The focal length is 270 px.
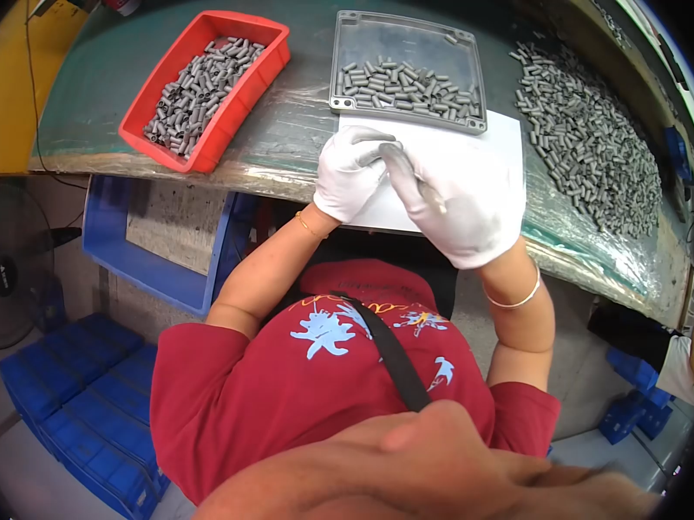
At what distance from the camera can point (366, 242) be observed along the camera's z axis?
3.392ft

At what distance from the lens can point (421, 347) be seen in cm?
22.6

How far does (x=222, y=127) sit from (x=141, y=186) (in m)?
0.697

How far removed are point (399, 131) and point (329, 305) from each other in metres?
0.256

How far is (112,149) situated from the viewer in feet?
1.083

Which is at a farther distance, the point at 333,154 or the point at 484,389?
the point at 333,154

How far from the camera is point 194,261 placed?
721 mm

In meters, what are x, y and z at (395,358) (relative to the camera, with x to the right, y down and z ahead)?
(0.043, 0.086, 0.220)

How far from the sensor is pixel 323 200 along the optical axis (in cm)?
29.4

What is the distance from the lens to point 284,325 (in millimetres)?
228

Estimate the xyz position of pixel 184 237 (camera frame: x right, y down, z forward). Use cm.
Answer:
(-50.1, -7.3, 71.4)

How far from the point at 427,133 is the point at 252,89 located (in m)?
0.251

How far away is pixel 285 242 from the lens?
0.319 m

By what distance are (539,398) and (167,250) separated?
0.956 m

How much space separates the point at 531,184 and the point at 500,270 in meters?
0.287

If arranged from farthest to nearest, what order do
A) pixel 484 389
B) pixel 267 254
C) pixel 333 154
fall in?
pixel 267 254 > pixel 333 154 > pixel 484 389

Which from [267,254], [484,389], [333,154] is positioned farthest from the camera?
[267,254]

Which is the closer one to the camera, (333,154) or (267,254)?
(333,154)

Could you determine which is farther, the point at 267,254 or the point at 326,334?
the point at 267,254

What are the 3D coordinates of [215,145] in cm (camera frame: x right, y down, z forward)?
(-17.3, -15.4, 30.0)

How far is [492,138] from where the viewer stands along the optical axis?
0.333 m

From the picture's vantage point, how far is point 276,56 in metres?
0.275

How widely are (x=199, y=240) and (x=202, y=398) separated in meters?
0.659
